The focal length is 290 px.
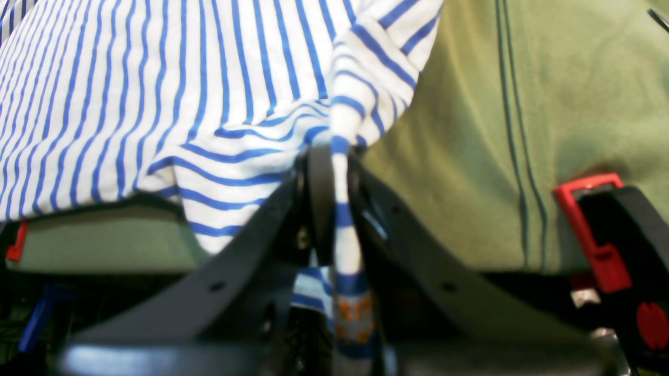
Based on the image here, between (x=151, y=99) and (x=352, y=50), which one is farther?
(x=151, y=99)

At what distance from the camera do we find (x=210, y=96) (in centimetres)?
21.3

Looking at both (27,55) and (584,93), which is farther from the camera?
(27,55)

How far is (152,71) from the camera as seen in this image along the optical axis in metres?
0.232

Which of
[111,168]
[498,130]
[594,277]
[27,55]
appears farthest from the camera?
[27,55]

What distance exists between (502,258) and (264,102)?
17.7cm

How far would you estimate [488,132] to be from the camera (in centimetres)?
17.0

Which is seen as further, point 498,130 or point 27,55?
point 27,55

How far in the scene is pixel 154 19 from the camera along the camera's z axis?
0.247m

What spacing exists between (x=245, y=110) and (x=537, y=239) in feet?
0.644

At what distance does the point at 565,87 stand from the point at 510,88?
1.20 inches

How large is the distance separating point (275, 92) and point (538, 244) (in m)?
0.185

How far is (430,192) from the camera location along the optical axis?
169 mm

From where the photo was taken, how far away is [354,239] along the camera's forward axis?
92mm

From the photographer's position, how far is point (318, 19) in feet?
0.692

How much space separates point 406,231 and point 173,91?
8.88 inches

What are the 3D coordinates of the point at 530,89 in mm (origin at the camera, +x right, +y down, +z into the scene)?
(119, -61, 173)

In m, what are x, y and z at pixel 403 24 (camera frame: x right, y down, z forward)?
(0.037, -0.088, 0.153)

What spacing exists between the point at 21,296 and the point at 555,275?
15.33 inches

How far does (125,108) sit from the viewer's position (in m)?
0.226

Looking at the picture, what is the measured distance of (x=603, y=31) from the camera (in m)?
0.175

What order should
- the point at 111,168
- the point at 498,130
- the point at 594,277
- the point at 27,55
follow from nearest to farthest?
the point at 594,277
the point at 498,130
the point at 111,168
the point at 27,55

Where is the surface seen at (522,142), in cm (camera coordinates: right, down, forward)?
(10.9, -2.7, 16.6)
